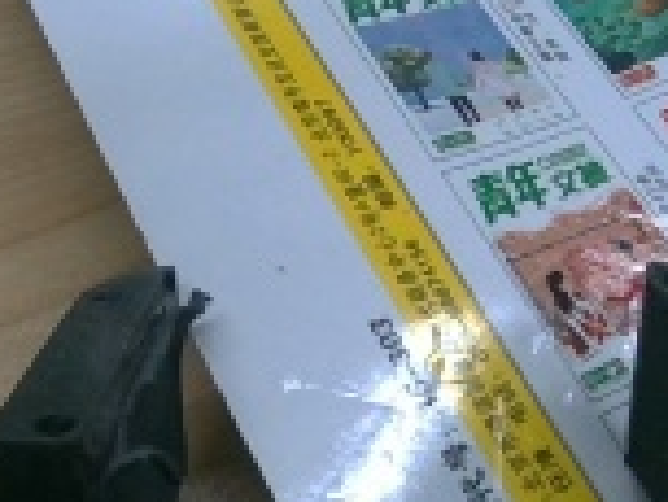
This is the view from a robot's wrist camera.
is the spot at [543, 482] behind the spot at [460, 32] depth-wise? No
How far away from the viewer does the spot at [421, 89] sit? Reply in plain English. The spot at [421, 89] sits about 12.1 cm away.
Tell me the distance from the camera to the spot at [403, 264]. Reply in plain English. About 10.2 cm.
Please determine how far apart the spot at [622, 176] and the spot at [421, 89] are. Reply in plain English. Roughly 2.7 cm.
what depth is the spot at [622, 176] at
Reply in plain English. That's 11.7 cm.
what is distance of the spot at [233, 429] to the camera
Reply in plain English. It's roughly 10.3 cm from the lens.
